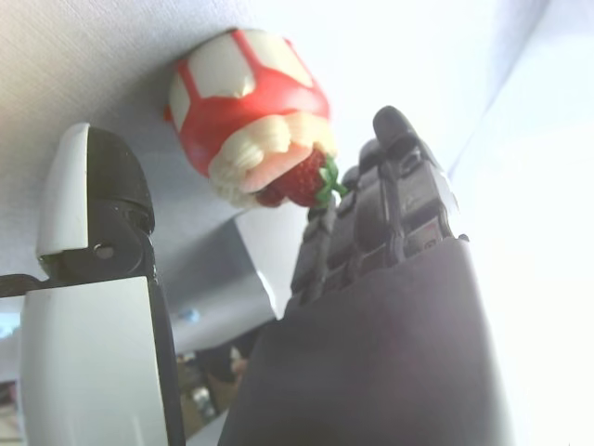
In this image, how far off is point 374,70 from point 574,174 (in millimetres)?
199

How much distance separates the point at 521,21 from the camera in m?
0.201

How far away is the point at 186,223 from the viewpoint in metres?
0.218

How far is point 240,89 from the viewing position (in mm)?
98

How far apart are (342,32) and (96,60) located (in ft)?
0.326

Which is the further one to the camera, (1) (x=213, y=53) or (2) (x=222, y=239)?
(2) (x=222, y=239)

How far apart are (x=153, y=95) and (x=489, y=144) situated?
312mm

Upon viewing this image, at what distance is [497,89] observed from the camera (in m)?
0.265

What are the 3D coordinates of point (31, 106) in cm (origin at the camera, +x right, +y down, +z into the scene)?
(-9.9, -4.5, 10.3)

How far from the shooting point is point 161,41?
106 mm

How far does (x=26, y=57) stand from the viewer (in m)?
0.090

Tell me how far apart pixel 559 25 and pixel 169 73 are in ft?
0.819

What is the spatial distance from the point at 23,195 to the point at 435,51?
0.230m

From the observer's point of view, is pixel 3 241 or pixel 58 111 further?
pixel 3 241

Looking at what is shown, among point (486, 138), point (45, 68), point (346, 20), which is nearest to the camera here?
point (45, 68)

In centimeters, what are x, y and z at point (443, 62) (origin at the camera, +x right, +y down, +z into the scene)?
(8.1, -11.3, 19.7)

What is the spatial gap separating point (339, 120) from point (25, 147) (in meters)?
0.154

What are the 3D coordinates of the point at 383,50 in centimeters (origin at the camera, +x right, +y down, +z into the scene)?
(3.5, -9.9, 16.2)

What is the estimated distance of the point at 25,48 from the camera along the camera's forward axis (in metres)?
0.088

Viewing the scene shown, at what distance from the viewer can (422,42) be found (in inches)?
6.75

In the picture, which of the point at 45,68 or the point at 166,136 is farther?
the point at 166,136

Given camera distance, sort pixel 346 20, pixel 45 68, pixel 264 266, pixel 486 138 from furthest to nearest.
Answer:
pixel 486 138 → pixel 264 266 → pixel 346 20 → pixel 45 68

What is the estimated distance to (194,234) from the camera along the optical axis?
237 mm
